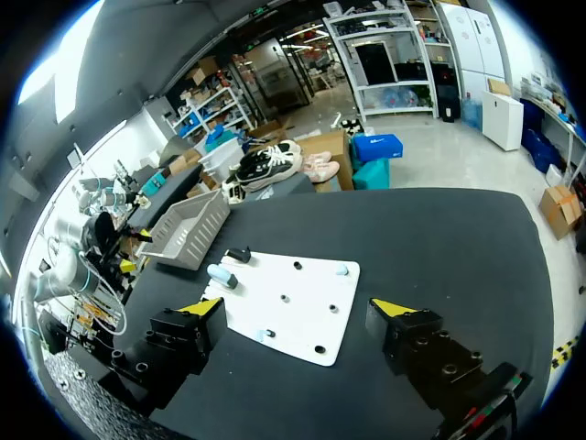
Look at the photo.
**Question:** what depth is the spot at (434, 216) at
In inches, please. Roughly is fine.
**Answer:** 11 in

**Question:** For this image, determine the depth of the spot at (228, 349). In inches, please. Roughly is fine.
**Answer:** 11 in

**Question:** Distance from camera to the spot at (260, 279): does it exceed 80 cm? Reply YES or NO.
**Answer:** NO

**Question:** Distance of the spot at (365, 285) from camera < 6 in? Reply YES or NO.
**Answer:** NO

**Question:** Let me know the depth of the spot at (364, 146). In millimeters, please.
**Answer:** 1149 mm

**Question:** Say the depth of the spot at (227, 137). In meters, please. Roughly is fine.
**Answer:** 2.44 m

